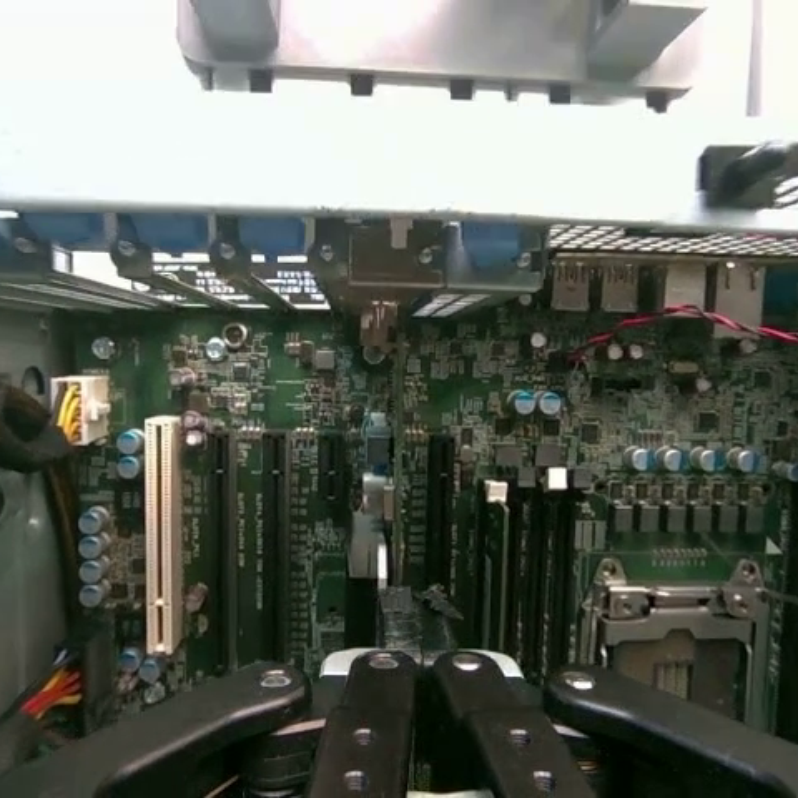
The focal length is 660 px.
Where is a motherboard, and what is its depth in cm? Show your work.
Pixel: (577, 497)
Endpoints: (80, 480), (788, 498)
Size in the image = √((788 − 80)² + (498 − 480)²) = 708 px
Physical size ≈ 27.3 cm
Depth = focal length × physical size ÷ size in the image = 660 × 27.3 ÷ 708 = 25.4 cm
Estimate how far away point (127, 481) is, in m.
0.244
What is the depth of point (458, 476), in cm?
24.9
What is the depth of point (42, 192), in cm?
9.2
